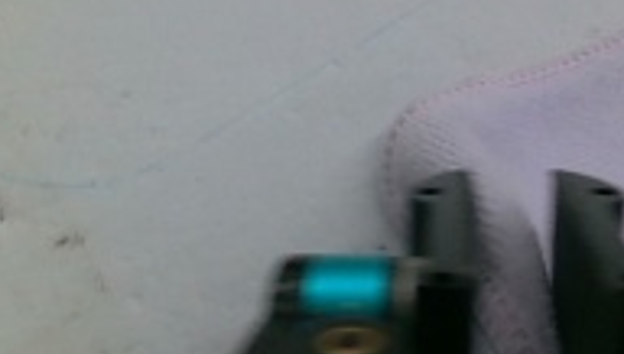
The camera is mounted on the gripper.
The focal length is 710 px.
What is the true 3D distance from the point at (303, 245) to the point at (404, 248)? Approximately 1 inch
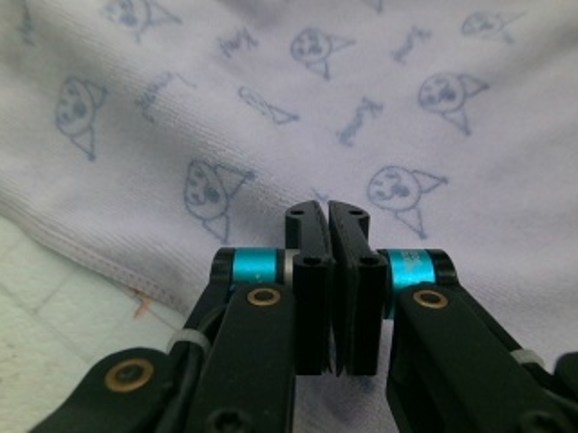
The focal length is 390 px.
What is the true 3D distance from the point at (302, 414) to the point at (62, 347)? Approximately 3 inches
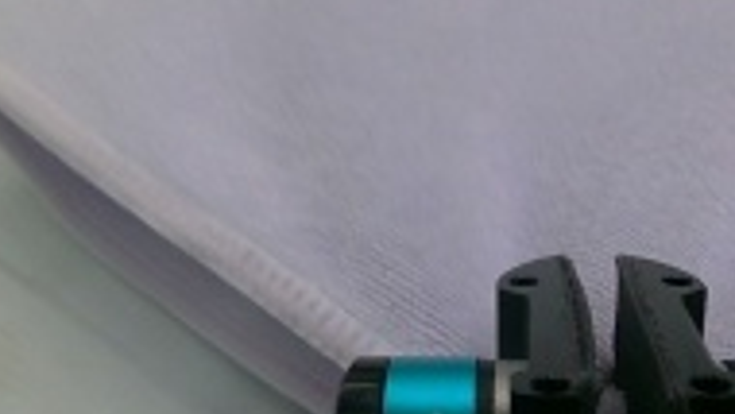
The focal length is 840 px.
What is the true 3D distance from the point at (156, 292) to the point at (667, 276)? Approximately 4 inches
